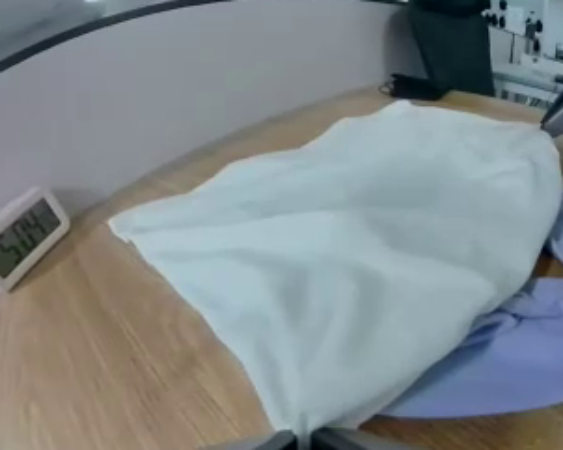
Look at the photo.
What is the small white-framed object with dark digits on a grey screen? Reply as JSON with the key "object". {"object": "digital clock"}
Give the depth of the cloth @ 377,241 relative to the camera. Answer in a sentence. The camera is 156 millimetres from the cloth @ 377,241.
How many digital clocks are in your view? Just one
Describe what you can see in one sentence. A white cloth is spread out on a wooden table with its near corner at my gripper, with a bluish-purple cloth to the right, a small digital clock to the left and a pale curved partition behind.
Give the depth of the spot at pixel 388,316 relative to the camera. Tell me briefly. 126 millimetres or so.
